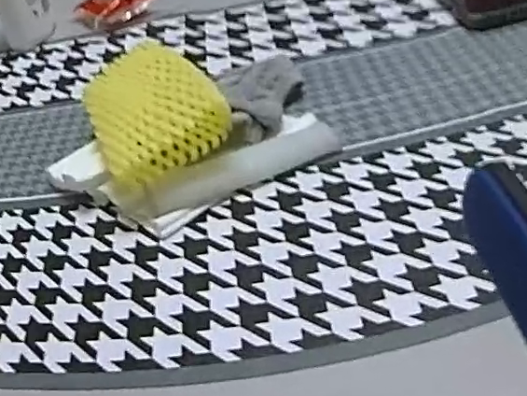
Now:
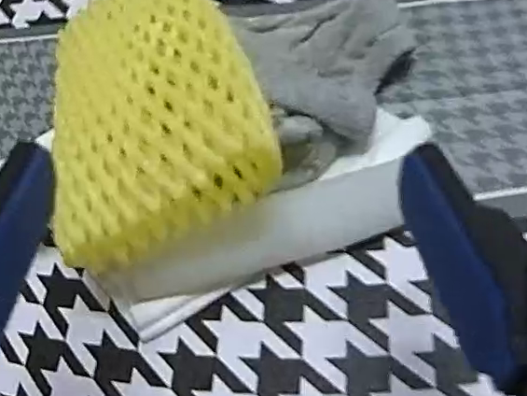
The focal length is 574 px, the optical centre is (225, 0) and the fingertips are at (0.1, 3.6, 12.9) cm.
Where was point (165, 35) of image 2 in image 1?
[158, 72]
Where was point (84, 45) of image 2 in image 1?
[105, 85]
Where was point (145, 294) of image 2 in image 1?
[162, 210]
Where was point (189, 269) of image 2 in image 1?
[187, 190]
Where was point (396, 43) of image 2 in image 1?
[293, 78]
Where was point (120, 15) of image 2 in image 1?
[125, 70]
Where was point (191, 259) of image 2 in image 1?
[187, 185]
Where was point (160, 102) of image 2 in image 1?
[162, 99]
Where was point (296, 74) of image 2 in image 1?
[234, 97]
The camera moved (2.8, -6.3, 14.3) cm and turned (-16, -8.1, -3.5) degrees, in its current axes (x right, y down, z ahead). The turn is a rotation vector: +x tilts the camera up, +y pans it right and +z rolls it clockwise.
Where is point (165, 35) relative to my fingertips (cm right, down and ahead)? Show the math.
In image 1: (158, 72)
Lens distortion: small
Without the rotation = (158, 72) rotated by (16, 8.1, 3.5) degrees = (240, -91)
Shift in y = -91 − 35 = -126 px
Pixels from centre = -91 − 0 = -91 px
Depth = (focal length × move down − pixels from centre × move ahead) / shift = (574 × (-6.3) − (-91) × 14.3) / (-126) = (-3616.2 − (-1301.3)) / (-126) = -2314.9 / (-126) = 18.4 cm
Right of the camera = (x − centre x) × depth / focal length = (165 − 225) × 18.4 / 574 = -1.9 cm
Down from the camera = (y − centre y) × depth / focal length = (35 − 0) × 18.4 / 574 = 1.1 cm
Offset = (right, down, depth) − fingertips = (-1.9, 1.1, 18.4) − (0.1, 3.6, 12.9) = (-2.0, -2.5, 5.5) cm
Would closing now pinch that exact spot? no
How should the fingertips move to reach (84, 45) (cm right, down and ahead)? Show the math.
In image 1: (105, 85)
Lens distortion: small
Without the rotation = (105, 85) rotated by (16, 8.1, 3.5) degrees = (188, -81)
Shift in y = -81 − 45 = -126 px
Pixels from centre = -81 − 0 = -81 px
Depth = (focal length × move down − pixels from centre × move ahead) / shift = (574 × (-6.3) − (-81) × 14.3) / (-126) = (-3616.2 − (-1158.3)) / (-126) = -2457.9 / (-126) = 19.5 cm
Right of the camera = (x − centre x) × depth / focal length = (84 − 225) × 19.5 / 574 = -4.8 cm
Down from the camera = (y − centre y) × depth / focal length = (45 − 0) × 19.5 / 574 = 1.5 cm
Offset = (right, down, depth) − fingertips = (-4.8, 1.5, 19.5) − (0.1, 3.6, 12.9) = (-4.9, -2.1, 6.6) cm
Would closing now pinch that exact spot? no
